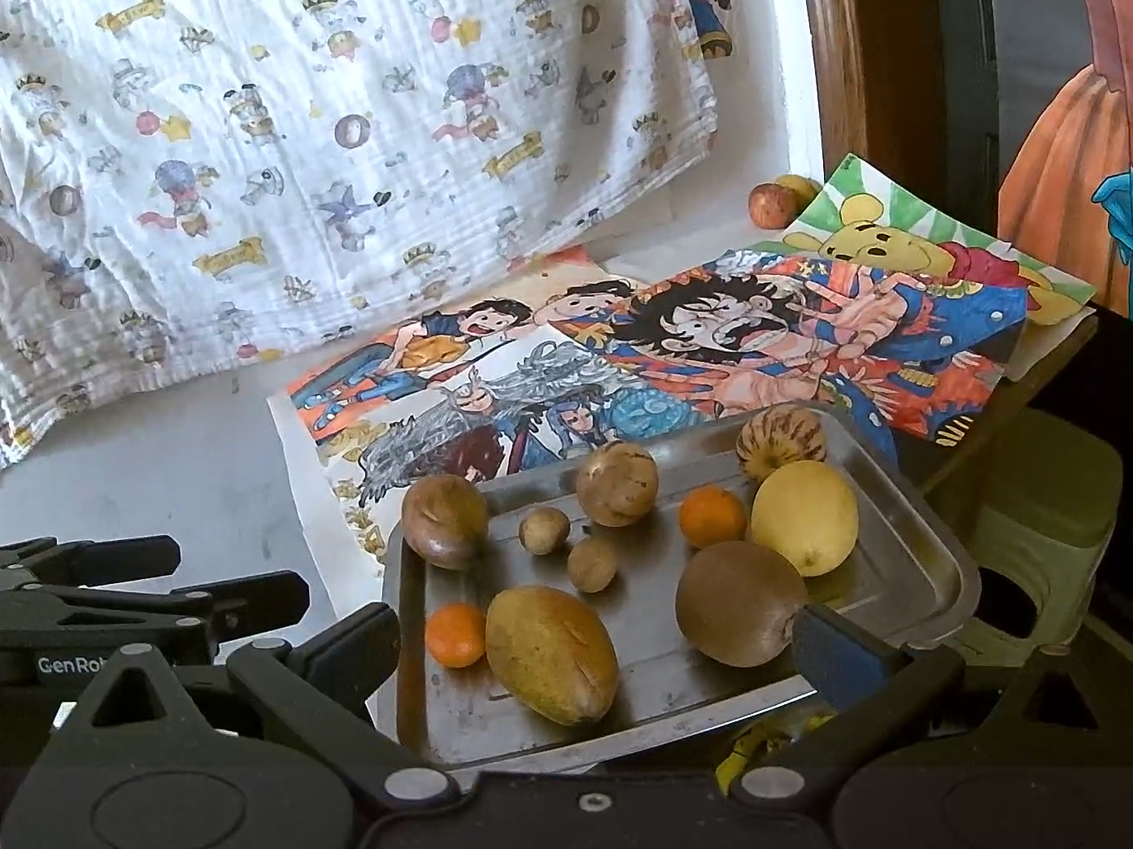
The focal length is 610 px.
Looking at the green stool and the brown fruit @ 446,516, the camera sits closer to the brown fruit.
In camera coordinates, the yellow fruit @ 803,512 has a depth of 27.7cm.
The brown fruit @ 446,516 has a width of 4.9cm.
